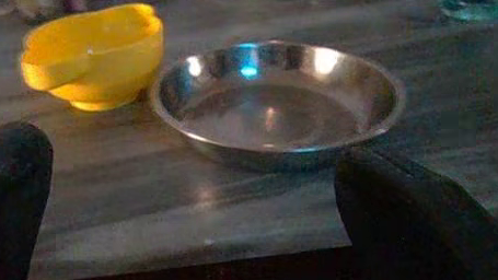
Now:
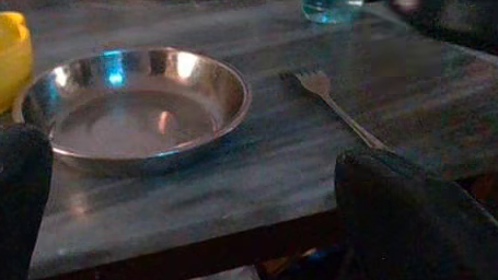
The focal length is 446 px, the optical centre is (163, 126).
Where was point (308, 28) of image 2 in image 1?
[446, 26]
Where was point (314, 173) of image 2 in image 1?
[485, 182]
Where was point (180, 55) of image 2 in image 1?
[318, 50]
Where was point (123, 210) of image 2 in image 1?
[265, 205]
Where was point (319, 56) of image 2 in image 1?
[466, 55]
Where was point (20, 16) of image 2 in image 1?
[150, 8]
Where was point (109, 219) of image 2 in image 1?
[252, 213]
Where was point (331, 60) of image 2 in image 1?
[481, 60]
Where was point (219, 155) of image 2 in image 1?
hidden
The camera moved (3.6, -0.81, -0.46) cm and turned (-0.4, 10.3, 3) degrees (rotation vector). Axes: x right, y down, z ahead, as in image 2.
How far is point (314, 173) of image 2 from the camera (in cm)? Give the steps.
Match in image 1: (485, 182)
Lens distortion: small
With the camera's turn undone = (485, 182) rotated by (0.4, -10.3, -3) degrees = (378, 160)
Shift in x = 378 - 314 = 64 px
Pixels from centre = 378 - 163 = 215 px
Depth = (focal length * move right - pixels from centre * move ahead) / shift = (446 * 3.6 - 215 * (-0.46)) / 64 = (1605.6 - (-98.9)) / 64 = 1704.5 / 64 = 26.6 cm
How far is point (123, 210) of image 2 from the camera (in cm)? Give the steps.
Match in image 1: (265, 205)
Lens distortion: small
With the camera's turn undone = (265, 205) rotated by (0.4, -10.3, -3) degrees = (187, 197)
Shift in x = 187 - 123 = 64 px
Pixels from centre = 187 - 163 = 24 px
Depth = (focal length * move right - pixels from centre * move ahead) / shift = (446 * 3.6 - 24 * (-0.46)) / 64 = (1605.6 - (-11.04)) / 64 = 1616.64 / 64 = 25.3 cm
